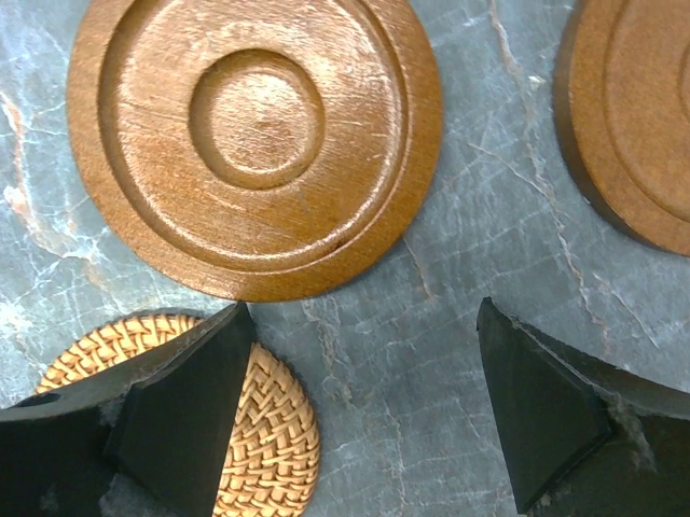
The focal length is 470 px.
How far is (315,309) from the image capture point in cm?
15.8

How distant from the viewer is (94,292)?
15.9cm

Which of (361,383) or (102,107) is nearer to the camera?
(102,107)

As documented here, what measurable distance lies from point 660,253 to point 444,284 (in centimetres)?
7.4

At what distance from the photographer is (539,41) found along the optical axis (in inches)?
5.54

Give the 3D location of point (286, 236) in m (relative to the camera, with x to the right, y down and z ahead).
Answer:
(-0.018, -0.007, 0.146)

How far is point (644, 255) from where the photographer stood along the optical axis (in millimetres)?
151

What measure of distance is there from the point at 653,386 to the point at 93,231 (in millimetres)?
159

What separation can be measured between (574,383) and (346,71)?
4.08 inches

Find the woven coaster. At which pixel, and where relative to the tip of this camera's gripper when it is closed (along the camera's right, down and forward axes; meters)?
(271, 430), offset (-0.031, 0.041, 0.010)

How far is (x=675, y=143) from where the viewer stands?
13.5 centimetres

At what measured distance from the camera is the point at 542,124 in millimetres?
145

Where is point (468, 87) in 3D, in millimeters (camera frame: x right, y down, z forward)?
(39, -53, 144)

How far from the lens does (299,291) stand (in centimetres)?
14.8

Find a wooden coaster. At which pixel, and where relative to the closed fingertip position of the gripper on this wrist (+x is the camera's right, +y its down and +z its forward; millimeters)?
[253, 145], offset (-34, -51, -6)

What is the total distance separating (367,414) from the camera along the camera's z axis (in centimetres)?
16.3

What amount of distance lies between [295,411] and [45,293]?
92 millimetres

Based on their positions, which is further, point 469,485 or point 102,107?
point 469,485

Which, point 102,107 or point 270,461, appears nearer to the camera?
point 102,107
